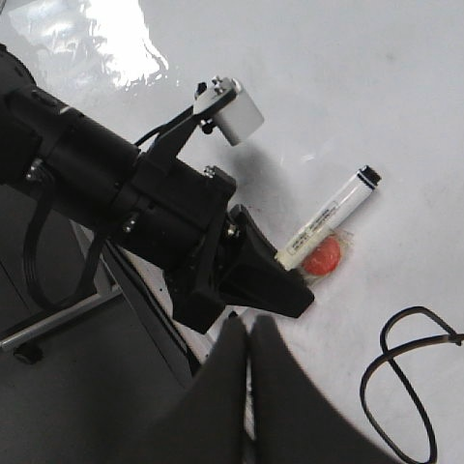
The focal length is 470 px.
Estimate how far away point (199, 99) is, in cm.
25.0
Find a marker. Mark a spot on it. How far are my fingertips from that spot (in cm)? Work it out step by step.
Where the fingertips would meet: at (253, 350), depth ≈ 11.7 cm
Marker: at (361, 184), depth ≈ 29.1 cm
Forward = object depth - fingertip depth = 29.1 - 11.7 = 17.4 cm
Right of the fingertips ≈ 6.8 cm
Down from the fingertips ≈ -5.5 cm
Straight-line distance = √(forward² + right² + down²) = √(17.4² + 6.8² + (-5.5)²) = 19.5 cm
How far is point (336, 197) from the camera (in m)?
0.298
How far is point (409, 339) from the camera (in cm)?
27.5
